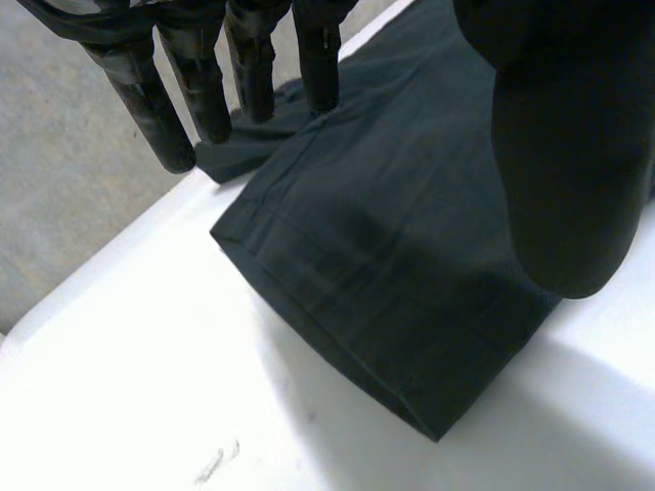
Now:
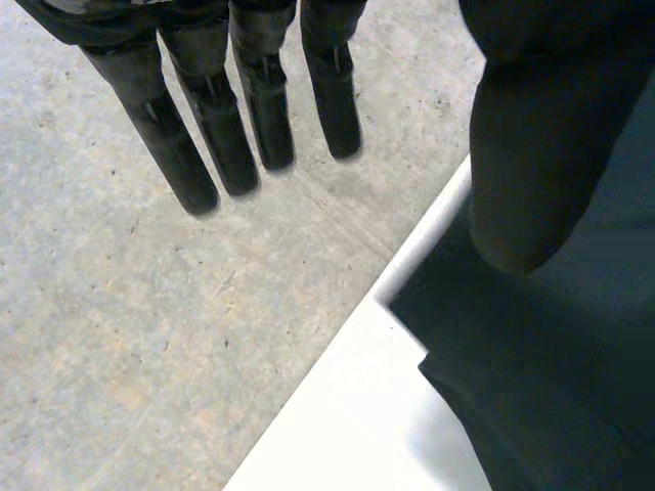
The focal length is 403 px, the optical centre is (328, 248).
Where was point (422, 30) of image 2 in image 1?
out of view
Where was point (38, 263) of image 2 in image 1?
out of view
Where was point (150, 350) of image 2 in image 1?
[74, 123]
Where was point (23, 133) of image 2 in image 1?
out of view
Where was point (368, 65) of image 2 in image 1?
out of view
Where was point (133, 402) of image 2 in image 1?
[57, 158]
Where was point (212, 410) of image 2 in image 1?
[117, 179]
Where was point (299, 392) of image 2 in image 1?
[184, 180]
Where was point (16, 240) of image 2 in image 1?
out of view
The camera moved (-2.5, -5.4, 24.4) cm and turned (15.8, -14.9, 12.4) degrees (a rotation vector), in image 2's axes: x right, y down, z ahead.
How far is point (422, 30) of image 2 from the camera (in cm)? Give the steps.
In image 1: out of view, so can't triangulate
Depth by eye ≈ 55.1 cm
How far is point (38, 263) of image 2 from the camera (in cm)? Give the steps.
In image 1: out of view, so can't triangulate
Depth by eye ≈ 41.7 cm
